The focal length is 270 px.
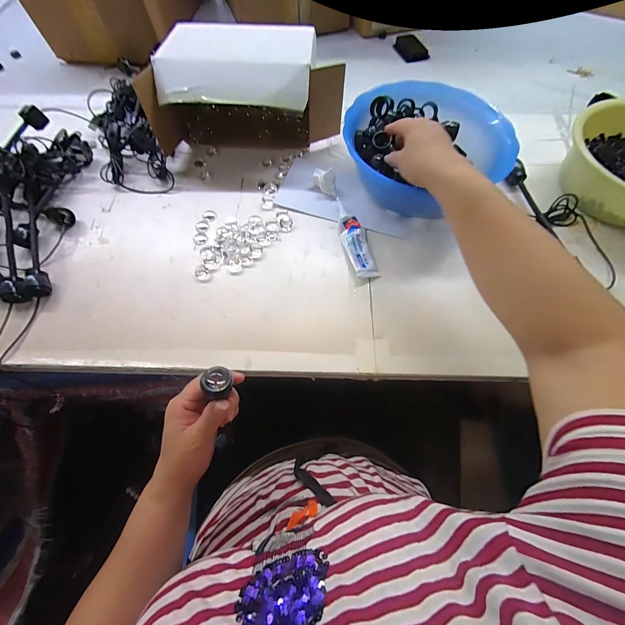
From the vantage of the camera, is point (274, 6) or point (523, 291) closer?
point (523, 291)

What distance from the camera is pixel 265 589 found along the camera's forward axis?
21.1 cm

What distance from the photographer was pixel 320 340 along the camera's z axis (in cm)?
36.3

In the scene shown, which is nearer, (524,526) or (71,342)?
(524,526)

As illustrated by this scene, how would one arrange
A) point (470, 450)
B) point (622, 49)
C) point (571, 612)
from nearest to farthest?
1. point (571, 612)
2. point (470, 450)
3. point (622, 49)

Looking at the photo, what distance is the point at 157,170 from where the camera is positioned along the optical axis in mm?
476

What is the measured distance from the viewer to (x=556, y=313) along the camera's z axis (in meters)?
0.225

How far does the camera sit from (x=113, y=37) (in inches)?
24.12

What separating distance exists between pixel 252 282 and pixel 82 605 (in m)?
0.372

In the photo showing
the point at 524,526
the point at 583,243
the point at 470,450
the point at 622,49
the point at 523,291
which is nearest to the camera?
the point at 524,526

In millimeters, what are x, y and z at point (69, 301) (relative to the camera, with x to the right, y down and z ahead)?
(-347, -15, 388)

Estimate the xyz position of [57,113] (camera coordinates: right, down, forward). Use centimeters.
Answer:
(-47.2, -36.8, 50.2)

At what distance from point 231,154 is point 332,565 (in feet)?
1.992

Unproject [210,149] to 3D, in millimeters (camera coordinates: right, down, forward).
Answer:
(-193, -309, 514)

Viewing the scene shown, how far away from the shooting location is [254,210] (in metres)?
0.454

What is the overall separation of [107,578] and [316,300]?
0.356m

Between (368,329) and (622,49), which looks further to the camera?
(622,49)

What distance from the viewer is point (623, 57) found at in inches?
25.70

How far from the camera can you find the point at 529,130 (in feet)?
1.717

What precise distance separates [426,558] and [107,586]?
28.2cm

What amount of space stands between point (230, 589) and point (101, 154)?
705mm

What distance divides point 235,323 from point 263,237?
0.148m

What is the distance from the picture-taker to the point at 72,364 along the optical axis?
1.141ft
